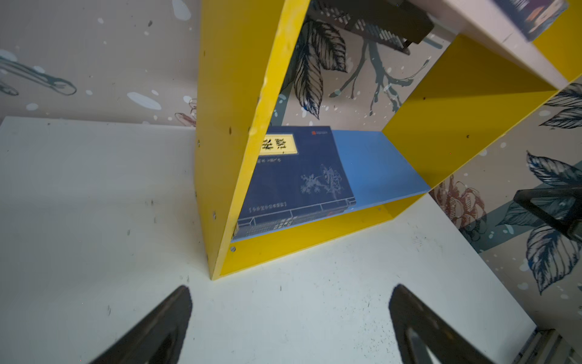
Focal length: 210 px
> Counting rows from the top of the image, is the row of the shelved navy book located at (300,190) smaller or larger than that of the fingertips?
smaller
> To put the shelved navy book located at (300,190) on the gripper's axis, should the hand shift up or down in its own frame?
down
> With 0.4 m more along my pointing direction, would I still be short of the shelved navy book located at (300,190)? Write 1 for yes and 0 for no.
0
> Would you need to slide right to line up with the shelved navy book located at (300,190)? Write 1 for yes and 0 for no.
1
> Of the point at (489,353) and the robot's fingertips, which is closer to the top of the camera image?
the robot's fingertips
